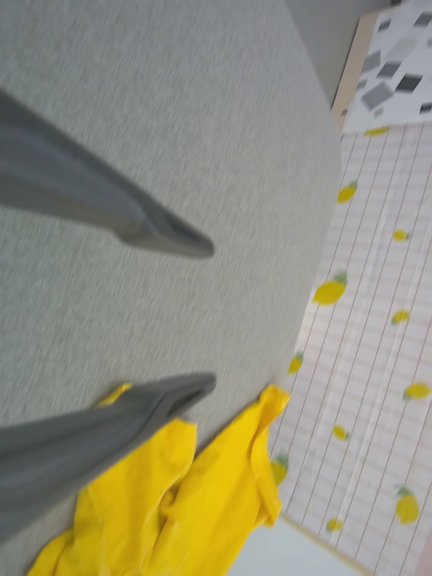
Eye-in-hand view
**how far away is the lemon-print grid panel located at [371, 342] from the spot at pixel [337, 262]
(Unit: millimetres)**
267

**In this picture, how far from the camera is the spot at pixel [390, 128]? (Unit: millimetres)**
927

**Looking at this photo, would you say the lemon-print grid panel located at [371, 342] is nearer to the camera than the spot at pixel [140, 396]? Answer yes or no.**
No.

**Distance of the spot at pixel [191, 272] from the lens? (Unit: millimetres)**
231

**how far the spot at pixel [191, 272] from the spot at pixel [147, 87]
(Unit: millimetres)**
123

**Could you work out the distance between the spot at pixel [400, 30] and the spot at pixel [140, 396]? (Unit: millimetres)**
1461

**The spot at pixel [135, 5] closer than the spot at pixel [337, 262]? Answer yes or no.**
Yes.

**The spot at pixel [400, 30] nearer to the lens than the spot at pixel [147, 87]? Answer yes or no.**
No.

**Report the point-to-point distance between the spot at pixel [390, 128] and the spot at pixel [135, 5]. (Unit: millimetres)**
1027

